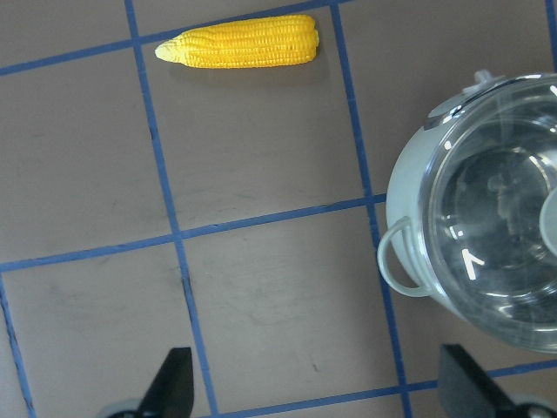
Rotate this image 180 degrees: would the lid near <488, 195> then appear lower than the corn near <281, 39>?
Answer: No
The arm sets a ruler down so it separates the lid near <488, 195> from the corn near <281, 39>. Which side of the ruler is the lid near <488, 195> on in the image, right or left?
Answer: Right
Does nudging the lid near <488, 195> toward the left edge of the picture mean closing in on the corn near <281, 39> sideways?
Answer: Yes
